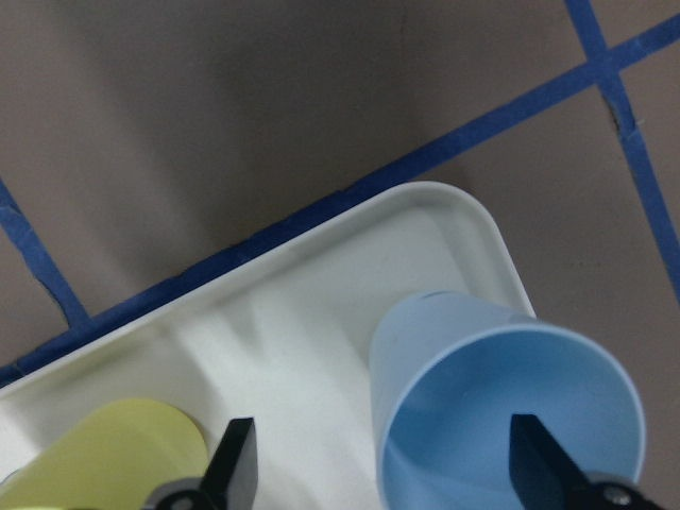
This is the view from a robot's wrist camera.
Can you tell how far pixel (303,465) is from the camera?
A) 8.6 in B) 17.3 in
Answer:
A)
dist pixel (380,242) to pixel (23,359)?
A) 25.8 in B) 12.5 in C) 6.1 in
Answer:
C)
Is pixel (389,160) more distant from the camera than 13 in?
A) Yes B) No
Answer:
B)
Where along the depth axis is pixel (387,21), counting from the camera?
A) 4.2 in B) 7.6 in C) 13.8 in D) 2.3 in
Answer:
B)
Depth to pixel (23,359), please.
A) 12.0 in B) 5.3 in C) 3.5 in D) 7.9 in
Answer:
D)
